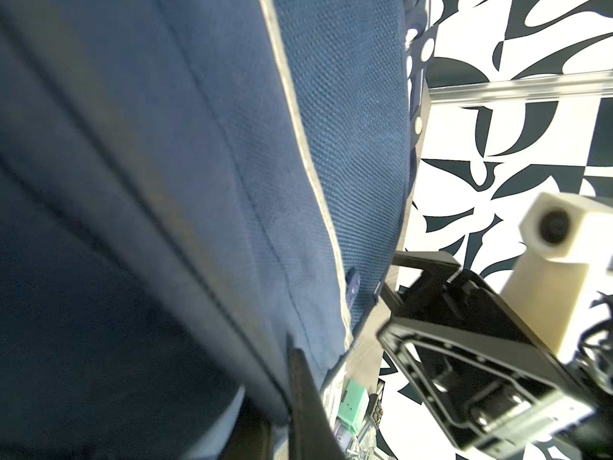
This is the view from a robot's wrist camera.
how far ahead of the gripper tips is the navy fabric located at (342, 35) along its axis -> 0.030 meters
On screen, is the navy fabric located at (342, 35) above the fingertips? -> yep
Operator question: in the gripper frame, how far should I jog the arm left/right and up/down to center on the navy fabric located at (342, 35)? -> right 0.021 meters; up 0.099 meters
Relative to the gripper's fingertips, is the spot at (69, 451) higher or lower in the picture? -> lower
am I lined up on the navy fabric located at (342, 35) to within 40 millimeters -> nope
